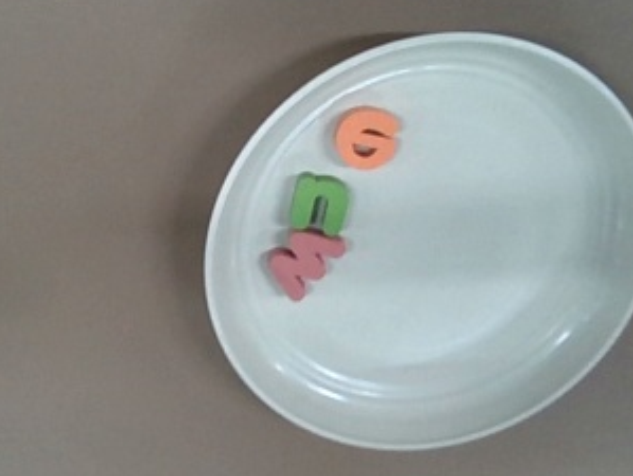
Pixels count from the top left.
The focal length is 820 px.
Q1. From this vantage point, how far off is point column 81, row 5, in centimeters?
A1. Somewhere near 31.2 cm.

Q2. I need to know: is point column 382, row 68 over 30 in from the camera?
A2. nope

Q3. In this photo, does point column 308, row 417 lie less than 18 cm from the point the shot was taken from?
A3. nope

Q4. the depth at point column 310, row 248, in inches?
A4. About 14.0 in from the camera.

